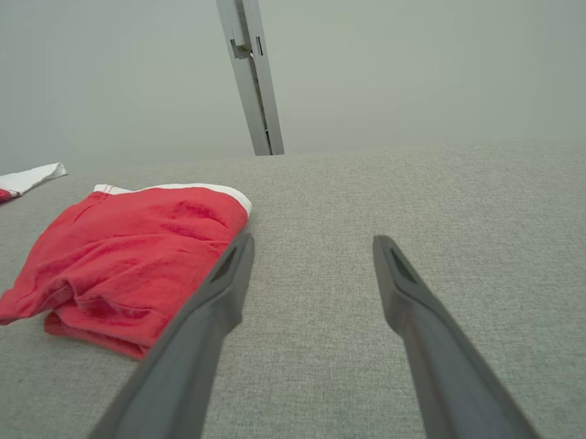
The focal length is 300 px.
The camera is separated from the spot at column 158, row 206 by 24 cm.
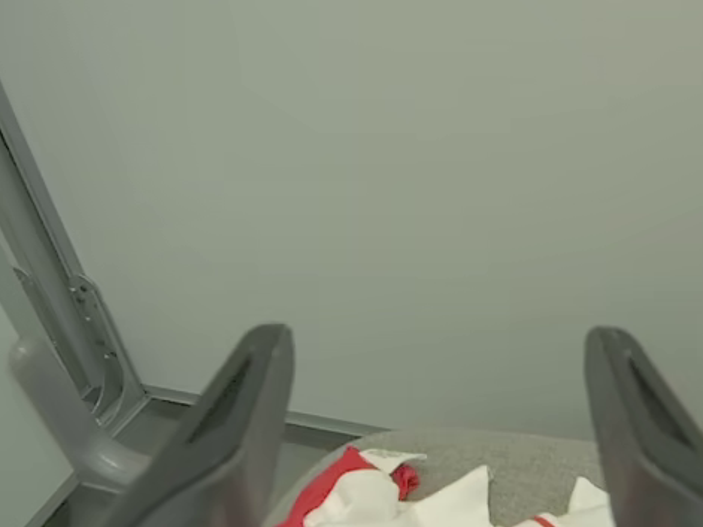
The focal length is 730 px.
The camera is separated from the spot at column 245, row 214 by 69 cm.
